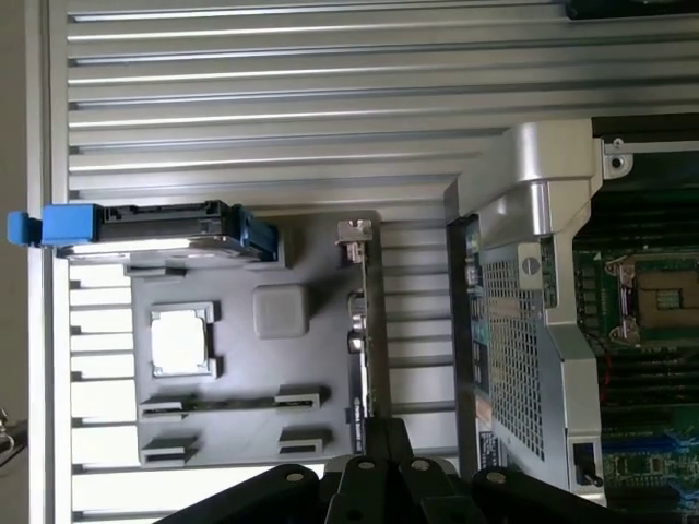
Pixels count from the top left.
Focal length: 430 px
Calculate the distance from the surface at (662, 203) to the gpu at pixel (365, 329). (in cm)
27.7
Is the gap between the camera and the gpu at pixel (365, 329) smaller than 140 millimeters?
No.
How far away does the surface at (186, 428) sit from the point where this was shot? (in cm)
36.2
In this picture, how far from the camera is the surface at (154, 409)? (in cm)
34.1
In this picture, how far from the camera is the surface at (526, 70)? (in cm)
38.5
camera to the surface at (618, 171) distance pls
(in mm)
211
